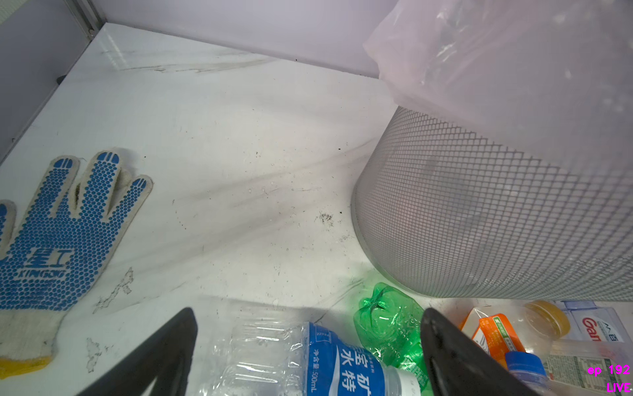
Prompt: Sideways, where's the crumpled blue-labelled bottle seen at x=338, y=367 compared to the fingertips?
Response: Right by 2.7 cm

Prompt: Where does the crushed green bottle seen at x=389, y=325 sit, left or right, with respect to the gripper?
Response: Right

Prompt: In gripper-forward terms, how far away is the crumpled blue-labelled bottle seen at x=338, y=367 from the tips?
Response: 5.4 cm

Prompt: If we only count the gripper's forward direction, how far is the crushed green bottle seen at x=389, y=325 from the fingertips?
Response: 9.4 cm

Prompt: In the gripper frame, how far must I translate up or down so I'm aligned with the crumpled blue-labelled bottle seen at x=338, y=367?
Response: Down by 13.4 cm

